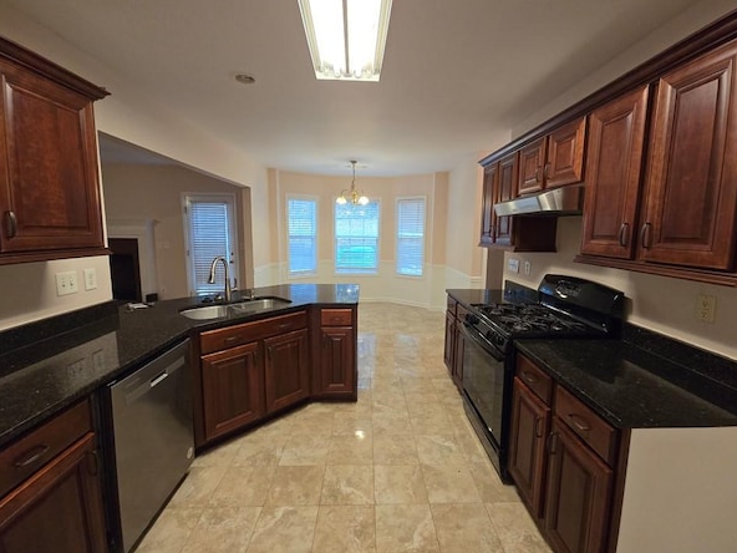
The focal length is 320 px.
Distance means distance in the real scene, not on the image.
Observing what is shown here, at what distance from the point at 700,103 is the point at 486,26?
3.18 feet

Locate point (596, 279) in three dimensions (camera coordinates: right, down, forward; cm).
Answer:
(148, 2, 205)

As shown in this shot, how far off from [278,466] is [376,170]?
4611mm

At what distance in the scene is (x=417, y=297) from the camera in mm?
6223

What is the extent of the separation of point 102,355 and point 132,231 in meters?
4.66

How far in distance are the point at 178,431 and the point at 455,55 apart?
106 inches

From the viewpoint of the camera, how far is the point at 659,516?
1.12m

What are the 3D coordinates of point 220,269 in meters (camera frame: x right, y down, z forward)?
(-2.62, -0.13, 5.74)

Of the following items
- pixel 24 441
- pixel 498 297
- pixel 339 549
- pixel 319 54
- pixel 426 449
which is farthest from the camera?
pixel 498 297

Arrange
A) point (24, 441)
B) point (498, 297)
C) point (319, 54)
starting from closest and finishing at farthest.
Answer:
point (24, 441) → point (319, 54) → point (498, 297)

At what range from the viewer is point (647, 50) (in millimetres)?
1616

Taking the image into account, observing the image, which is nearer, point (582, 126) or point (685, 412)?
point (685, 412)

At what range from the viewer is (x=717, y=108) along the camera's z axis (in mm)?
1092

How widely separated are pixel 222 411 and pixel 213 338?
0.53 m

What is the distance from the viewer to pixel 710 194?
112 centimetres

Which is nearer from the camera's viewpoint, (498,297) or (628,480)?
(628,480)

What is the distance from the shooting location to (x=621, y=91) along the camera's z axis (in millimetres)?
1477

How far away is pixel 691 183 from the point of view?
118 centimetres

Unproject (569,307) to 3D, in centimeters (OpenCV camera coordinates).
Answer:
(139, 21, 219)

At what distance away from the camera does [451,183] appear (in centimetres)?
538

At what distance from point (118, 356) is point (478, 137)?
142 inches

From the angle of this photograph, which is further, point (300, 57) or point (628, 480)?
point (300, 57)

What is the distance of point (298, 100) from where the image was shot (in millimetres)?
2522
